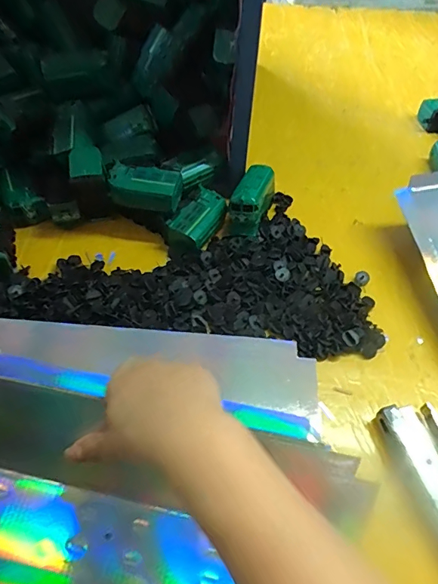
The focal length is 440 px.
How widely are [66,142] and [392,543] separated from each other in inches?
22.23

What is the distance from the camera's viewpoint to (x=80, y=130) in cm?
58.4

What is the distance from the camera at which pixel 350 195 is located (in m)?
0.67

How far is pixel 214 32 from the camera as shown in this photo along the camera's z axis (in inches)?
25.82

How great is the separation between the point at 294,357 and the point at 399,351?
129 mm

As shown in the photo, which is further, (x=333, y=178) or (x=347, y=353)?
(x=333, y=178)

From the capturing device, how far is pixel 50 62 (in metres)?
0.61

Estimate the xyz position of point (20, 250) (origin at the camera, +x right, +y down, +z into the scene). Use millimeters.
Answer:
(-261, -54, 581)

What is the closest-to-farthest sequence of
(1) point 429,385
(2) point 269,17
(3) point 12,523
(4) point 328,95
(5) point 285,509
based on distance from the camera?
(5) point 285,509, (3) point 12,523, (1) point 429,385, (4) point 328,95, (2) point 269,17

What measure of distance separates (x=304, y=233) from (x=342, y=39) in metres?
0.63

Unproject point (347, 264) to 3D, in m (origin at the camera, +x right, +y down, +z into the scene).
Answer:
(0.167, -0.036, 0.575)

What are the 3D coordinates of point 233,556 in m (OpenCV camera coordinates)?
(0.007, 0.132, 0.222)

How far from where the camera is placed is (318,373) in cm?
48.0

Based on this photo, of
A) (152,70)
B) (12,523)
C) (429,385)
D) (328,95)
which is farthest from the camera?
(328,95)

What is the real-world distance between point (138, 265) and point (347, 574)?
1.390 ft

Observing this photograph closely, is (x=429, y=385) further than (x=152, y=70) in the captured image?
No

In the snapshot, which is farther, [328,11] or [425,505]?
[328,11]

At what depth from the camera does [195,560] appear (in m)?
0.35

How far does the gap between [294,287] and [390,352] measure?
0.436 feet

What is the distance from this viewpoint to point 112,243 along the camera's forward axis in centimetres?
60.3

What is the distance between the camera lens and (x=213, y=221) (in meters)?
0.59

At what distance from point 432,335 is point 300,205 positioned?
0.25 m

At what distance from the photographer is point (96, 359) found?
49.6 cm
